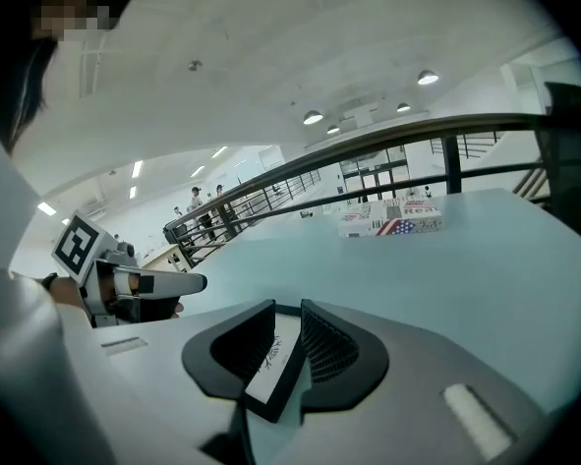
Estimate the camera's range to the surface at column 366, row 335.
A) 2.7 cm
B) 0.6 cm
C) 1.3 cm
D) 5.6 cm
D
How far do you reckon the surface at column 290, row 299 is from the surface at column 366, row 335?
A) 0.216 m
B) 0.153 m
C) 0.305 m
A
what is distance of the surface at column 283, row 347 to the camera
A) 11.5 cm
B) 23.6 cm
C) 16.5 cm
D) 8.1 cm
C
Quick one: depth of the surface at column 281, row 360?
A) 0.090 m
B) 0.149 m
B
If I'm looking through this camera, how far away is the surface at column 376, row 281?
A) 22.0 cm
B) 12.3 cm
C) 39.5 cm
A
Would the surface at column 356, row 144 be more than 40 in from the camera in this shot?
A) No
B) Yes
A
